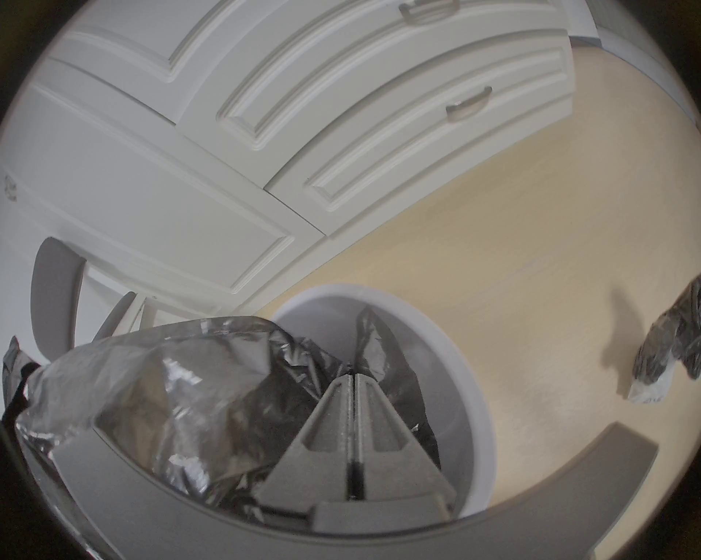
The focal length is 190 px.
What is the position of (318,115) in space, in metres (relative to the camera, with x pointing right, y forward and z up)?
(-0.046, 0.219, 0.242)

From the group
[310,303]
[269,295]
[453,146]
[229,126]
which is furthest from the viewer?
[269,295]

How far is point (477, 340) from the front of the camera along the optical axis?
25.8 centimetres

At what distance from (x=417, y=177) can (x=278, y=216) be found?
0.303 m

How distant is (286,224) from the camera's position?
38.2cm

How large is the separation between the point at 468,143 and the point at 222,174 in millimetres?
479

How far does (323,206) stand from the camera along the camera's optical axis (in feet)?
1.207

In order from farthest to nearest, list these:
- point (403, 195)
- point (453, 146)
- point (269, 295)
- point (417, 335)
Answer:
point (269, 295) → point (403, 195) → point (453, 146) → point (417, 335)

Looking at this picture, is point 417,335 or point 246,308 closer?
point 417,335

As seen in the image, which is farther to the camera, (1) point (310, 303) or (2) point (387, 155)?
(2) point (387, 155)

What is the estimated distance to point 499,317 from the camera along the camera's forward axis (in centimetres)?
24.8

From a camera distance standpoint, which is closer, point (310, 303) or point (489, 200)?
point (310, 303)

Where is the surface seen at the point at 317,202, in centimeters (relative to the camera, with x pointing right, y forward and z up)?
(-6.6, 35.7, 15.6)

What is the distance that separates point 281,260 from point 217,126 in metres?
0.330

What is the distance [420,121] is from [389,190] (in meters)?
0.146

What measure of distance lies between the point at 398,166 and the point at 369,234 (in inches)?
7.30

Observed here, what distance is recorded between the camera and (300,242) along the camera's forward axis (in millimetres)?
437

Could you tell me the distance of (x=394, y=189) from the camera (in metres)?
0.375

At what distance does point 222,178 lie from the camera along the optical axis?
265 mm

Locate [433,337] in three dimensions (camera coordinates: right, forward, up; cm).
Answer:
(4.2, 8.9, -2.9)

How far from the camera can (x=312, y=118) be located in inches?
8.74

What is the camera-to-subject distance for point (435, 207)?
0.387m

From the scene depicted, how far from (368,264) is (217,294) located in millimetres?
472
